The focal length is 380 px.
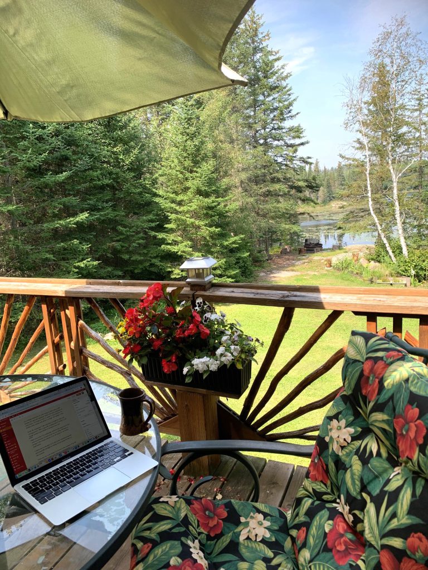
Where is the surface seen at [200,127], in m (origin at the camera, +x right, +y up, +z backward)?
(-0.32, 3.71, -8.87)

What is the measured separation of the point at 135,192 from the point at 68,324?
6.29 m

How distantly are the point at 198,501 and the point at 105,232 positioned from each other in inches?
300

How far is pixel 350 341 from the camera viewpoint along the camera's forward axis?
1029 mm

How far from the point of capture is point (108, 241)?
26.2 feet

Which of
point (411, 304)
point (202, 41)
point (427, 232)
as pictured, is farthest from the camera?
point (427, 232)

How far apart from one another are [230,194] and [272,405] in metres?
6.43

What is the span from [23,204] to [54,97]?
6.50 m

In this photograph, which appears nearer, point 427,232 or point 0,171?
point 0,171

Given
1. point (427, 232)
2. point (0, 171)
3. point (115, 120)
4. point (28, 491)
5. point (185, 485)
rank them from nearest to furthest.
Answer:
point (28, 491) → point (185, 485) → point (0, 171) → point (115, 120) → point (427, 232)

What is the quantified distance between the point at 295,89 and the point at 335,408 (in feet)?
42.0

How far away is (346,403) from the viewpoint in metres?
0.97

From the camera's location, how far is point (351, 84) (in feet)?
34.6

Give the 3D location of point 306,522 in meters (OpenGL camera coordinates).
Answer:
(0.23, -0.59, -0.93)

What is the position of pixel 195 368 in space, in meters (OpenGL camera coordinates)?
(-0.07, -0.33, -1.49)

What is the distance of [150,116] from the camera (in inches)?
420

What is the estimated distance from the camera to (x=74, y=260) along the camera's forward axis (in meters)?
7.12

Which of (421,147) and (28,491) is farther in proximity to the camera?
(421,147)

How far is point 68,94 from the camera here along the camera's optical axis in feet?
3.47

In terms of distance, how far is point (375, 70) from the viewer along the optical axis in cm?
992

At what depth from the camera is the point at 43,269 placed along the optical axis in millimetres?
6887

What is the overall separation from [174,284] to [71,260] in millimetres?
5713

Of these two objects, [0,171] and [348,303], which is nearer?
[348,303]
